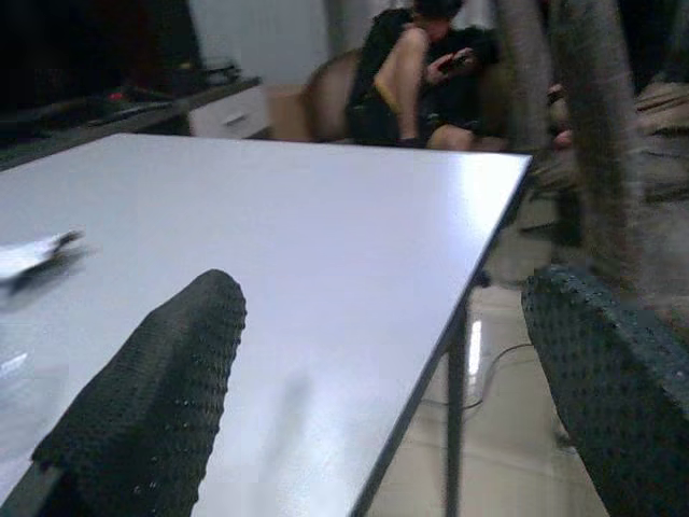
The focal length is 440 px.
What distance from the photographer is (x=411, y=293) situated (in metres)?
0.288

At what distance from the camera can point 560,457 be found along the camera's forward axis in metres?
0.930

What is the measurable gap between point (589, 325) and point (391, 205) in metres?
0.341

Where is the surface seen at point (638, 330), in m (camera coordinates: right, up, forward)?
(0.047, -0.012, 0.069)

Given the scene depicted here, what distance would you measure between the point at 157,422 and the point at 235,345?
35mm

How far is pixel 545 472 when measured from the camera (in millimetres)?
905

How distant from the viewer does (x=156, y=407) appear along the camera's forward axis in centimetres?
6.0

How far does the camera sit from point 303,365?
0.784 ft

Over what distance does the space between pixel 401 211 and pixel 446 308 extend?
0.147 metres

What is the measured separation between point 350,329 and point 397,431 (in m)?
0.074

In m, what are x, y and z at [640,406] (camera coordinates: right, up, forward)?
(0.043, -0.022, 0.063)

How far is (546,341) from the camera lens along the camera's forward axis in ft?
0.298

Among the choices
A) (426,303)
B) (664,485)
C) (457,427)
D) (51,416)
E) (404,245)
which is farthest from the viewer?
(457,427)

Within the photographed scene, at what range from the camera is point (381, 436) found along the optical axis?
19.6cm

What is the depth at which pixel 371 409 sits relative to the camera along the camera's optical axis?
0.210 m

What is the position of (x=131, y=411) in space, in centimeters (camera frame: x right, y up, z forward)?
(-2.8, -2.1, 5.7)

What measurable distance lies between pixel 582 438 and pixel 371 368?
0.160 metres

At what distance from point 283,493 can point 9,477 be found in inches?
4.80

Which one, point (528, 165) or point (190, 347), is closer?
point (190, 347)

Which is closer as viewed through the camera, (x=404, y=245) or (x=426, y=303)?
(x=426, y=303)

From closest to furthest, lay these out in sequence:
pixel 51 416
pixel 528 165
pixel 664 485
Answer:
pixel 664 485 < pixel 51 416 < pixel 528 165

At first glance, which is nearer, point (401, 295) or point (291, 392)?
point (291, 392)

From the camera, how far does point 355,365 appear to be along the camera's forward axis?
0.773ft
